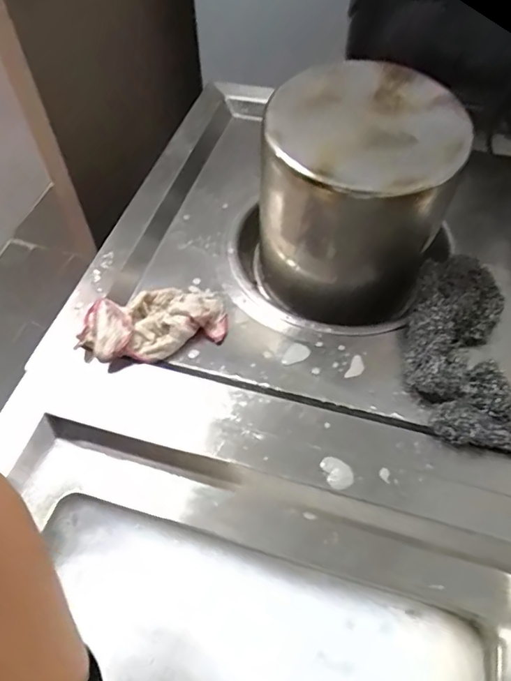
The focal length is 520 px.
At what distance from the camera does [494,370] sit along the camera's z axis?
1.686 ft

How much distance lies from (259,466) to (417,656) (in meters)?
0.201

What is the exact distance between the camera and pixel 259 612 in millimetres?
455

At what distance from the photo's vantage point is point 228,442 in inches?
19.38

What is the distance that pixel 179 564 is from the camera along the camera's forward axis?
0.479 m

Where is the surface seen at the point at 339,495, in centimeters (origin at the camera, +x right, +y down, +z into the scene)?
(7.5, 13.8, 46.4)

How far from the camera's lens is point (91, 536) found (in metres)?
0.496

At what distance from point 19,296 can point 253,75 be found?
1148mm

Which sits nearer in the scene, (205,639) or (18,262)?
(205,639)

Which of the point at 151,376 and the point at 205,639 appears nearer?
the point at 205,639

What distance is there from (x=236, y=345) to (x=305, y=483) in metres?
0.188

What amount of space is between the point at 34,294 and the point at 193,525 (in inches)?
53.74

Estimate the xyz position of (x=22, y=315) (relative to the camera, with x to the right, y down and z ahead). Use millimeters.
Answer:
(-738, -79, 1653)

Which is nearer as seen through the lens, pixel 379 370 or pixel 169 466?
pixel 169 466

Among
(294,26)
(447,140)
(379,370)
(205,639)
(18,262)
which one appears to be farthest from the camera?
(18,262)

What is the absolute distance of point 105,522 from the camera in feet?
1.640

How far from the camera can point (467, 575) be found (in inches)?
17.53

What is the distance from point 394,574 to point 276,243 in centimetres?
38.8

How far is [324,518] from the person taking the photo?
46.6cm

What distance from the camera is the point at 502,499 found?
1.517 ft

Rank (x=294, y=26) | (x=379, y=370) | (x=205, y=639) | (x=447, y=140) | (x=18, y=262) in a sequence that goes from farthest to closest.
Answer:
1. (x=18, y=262)
2. (x=294, y=26)
3. (x=379, y=370)
4. (x=447, y=140)
5. (x=205, y=639)

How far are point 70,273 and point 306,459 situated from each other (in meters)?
1.305

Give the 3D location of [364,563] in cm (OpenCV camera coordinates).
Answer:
(9.5, 19.6, 45.8)
